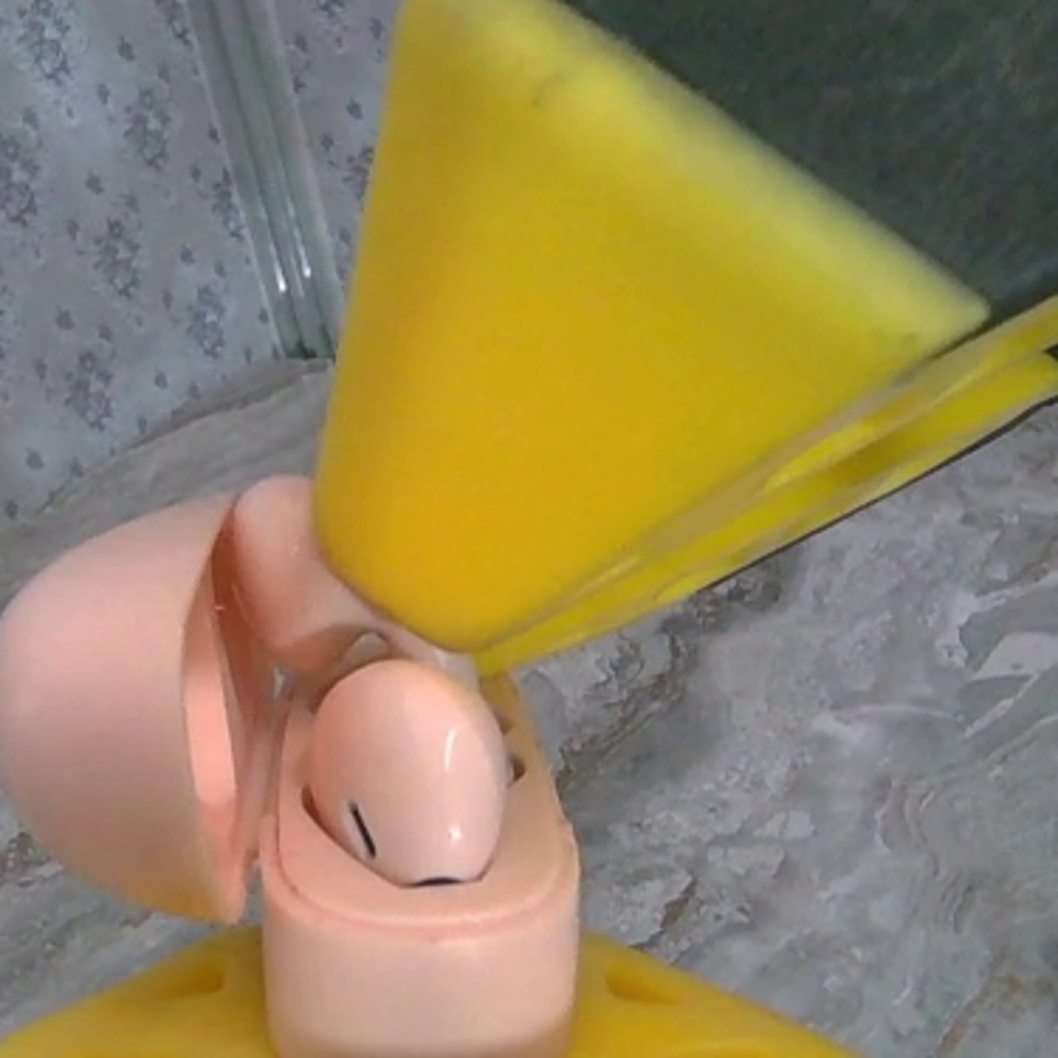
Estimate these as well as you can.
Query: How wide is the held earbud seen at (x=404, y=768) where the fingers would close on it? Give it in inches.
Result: Roughly 0.5 inches.
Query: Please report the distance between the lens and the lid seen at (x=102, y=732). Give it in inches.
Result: Roughly 2.6 inches.
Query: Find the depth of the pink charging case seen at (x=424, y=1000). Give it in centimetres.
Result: Roughly 6.2 centimetres.
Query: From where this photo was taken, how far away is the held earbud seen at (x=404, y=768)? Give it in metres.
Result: Roughly 0.066 metres.
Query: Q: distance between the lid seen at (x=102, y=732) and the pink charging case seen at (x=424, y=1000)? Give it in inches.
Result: Roughly 1.0 inches.
